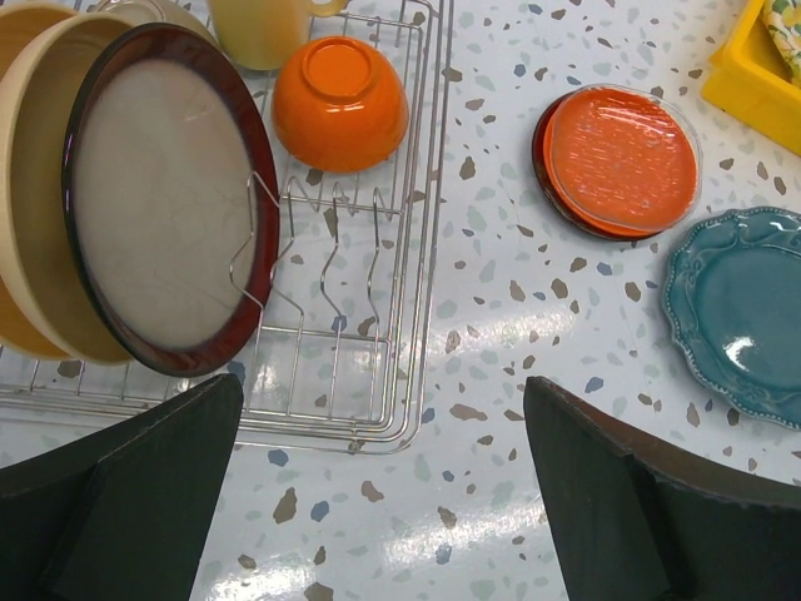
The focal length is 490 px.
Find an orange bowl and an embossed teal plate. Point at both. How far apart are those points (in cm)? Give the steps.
Orange bowl: at (341, 109), depth ~ 37.2 cm
Embossed teal plate: at (732, 291), depth ~ 45.1 cm
Difference in the image plane ~ 38.0 cm
Depth difference = 45.1 - 37.2 = 7.9 cm
Distance = sqrt(difference in the image plane**2 + depth difference**2) = sqrt(38.0**2 + 7.9**2) = 38.8 cm
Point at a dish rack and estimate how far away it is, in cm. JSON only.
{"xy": [329, 369], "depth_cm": 39.3}
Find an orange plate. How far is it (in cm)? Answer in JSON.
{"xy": [621, 163], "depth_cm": 45.4}
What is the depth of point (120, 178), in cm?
24.8
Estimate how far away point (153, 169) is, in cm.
27.0
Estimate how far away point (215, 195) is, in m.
0.326
